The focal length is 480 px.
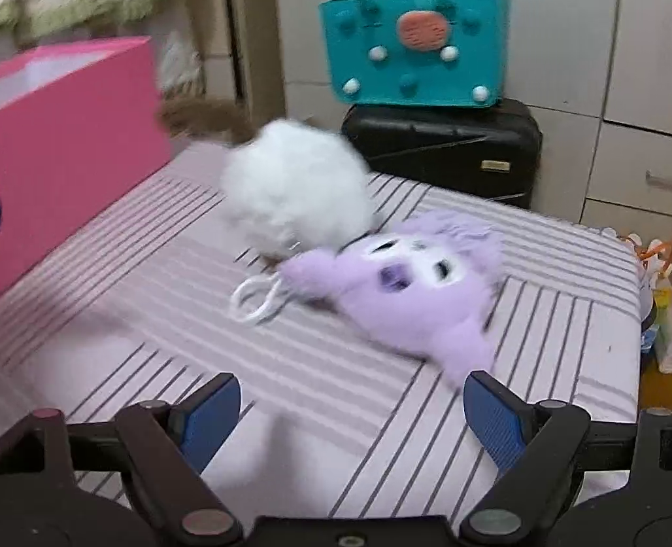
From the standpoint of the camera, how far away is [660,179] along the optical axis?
2.872 feet

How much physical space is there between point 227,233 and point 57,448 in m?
0.246

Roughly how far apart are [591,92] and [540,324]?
0.823 metres

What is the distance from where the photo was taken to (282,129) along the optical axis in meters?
0.232

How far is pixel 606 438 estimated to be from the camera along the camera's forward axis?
3.22 inches

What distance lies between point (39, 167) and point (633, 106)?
99.8 cm

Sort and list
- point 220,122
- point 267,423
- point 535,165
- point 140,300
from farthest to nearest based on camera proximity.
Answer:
point 535,165 → point 140,300 → point 220,122 → point 267,423

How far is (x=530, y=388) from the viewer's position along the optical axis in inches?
7.97

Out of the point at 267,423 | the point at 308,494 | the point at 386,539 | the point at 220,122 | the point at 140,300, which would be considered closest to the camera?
the point at 386,539

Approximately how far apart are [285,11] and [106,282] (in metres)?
0.886

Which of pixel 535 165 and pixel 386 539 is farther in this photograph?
pixel 535 165

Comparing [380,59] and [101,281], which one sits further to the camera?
[380,59]

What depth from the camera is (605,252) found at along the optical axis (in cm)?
28.1

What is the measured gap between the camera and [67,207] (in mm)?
307

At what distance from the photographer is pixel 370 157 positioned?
842mm

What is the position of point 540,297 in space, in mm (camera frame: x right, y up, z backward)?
(112, -13, -249)

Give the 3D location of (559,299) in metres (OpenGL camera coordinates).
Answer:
(0.122, -0.015, -0.247)

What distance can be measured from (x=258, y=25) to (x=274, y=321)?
0.995 meters

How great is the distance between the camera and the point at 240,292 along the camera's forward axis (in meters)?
0.255

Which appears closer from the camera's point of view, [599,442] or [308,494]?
[599,442]

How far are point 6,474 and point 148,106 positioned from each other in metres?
0.351

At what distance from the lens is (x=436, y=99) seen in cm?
79.6

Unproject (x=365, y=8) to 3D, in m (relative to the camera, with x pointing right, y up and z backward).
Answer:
(0.046, 0.440, -0.725)
